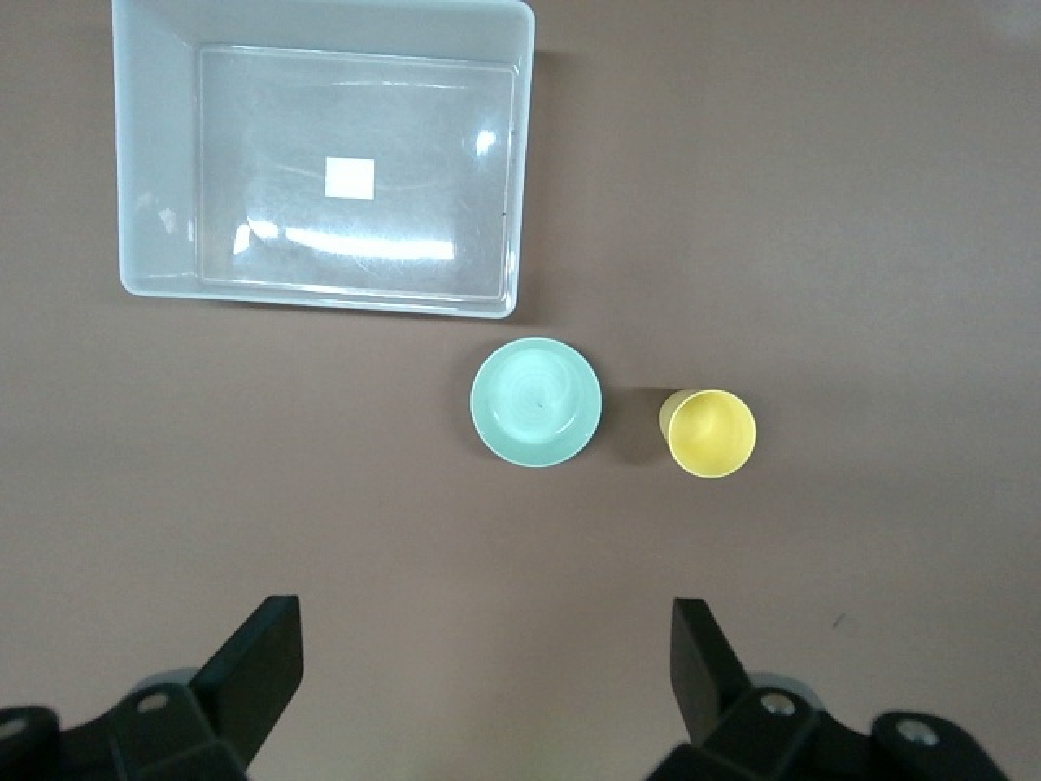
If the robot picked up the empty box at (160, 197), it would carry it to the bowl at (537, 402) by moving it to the right in the frame.
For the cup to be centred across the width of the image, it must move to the left.
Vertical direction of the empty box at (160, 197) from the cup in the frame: up
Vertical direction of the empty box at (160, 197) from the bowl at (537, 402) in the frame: up
